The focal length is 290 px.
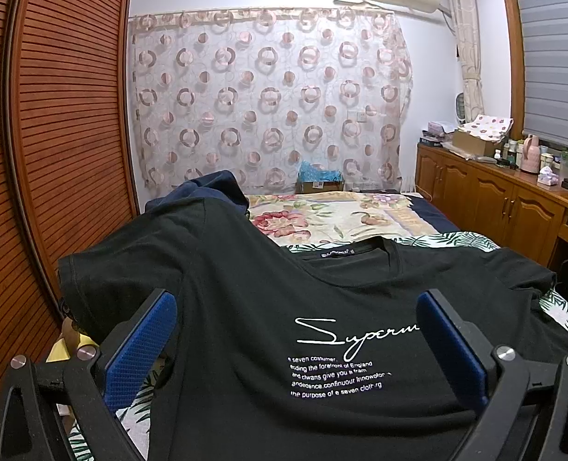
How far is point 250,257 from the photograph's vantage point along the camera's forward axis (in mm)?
347

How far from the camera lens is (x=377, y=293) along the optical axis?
1.198 ft

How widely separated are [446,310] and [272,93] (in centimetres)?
215.9

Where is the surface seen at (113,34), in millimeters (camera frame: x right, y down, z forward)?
(-731, -806, 830)

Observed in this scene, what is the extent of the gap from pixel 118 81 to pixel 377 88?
183.6cm

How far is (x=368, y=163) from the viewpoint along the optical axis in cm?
220.3

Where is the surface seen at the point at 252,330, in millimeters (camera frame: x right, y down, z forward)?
(-31, 98, 267)

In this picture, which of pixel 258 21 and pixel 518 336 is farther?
pixel 258 21

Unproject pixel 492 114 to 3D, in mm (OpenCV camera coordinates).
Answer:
(1609, -881, 1642)

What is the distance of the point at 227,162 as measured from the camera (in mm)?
2136

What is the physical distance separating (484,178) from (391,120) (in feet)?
3.054

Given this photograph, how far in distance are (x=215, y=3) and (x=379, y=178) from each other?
1.963 meters

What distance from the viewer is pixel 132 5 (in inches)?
60.70

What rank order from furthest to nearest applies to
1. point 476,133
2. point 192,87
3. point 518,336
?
point 192,87
point 476,133
point 518,336

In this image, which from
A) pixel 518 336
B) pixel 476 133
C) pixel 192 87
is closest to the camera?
pixel 518 336

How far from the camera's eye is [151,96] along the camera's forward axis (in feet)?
6.044

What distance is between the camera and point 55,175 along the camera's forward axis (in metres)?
0.647

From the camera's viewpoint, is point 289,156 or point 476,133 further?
point 289,156

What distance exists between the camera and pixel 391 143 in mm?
2144

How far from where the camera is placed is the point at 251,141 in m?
2.093

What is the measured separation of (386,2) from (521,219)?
1906mm

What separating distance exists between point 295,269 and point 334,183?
176.1 cm

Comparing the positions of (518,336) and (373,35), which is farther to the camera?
(373,35)
